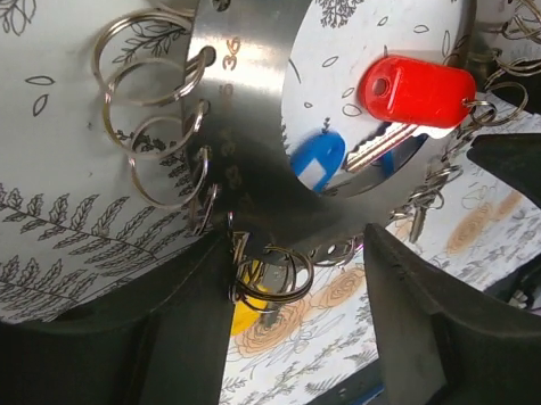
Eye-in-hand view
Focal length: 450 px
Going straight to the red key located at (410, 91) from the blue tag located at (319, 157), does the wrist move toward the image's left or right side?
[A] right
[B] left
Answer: [A] right
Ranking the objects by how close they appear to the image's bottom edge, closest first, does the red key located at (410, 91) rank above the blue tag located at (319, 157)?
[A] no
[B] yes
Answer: [A] no
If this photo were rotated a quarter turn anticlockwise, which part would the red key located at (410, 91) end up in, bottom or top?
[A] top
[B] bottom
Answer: [A] top
